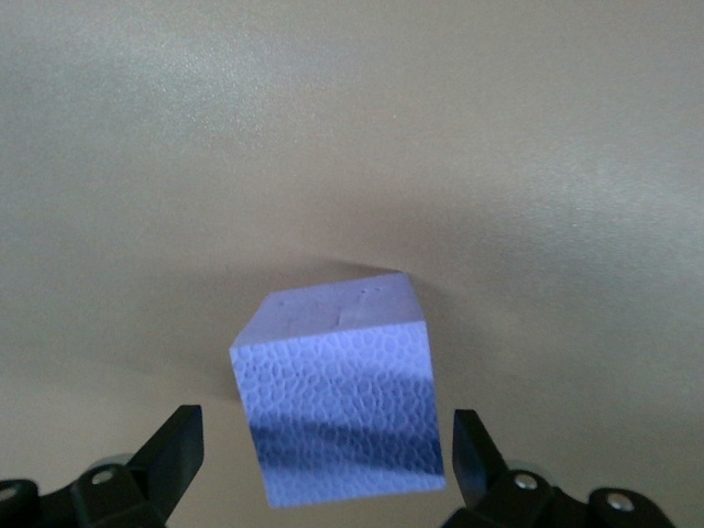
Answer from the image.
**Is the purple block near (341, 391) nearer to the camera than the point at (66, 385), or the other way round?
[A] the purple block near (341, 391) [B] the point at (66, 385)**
[A]

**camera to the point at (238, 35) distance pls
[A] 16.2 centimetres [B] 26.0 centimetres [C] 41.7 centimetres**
[A]

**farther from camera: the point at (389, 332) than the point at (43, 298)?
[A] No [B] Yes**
[A]

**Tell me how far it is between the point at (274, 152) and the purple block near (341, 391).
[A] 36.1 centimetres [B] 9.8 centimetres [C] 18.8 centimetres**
[B]

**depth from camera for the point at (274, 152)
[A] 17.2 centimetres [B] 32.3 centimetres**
[A]

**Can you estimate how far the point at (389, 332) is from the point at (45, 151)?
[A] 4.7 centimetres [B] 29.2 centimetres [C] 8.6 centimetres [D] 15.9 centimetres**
[D]

